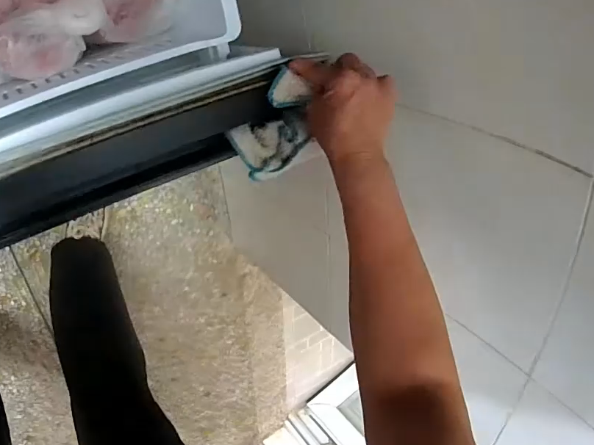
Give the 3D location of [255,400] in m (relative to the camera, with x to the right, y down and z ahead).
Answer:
(-0.121, 0.620, 1.492)

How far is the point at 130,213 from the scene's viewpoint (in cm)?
93.9

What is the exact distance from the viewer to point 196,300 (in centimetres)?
117.1

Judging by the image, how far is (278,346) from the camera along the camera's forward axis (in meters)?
1.44

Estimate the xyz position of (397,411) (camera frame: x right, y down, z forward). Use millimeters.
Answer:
(83, 135, 310)

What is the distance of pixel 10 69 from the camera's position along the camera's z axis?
0.38 m

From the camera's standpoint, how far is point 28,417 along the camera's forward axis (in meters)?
0.97

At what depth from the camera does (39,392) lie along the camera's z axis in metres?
0.98

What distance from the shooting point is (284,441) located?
159.9 centimetres

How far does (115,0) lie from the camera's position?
393mm

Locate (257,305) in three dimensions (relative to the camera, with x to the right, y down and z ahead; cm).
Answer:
(-11.2, 24.2, 130.6)

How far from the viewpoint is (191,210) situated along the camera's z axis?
1041mm
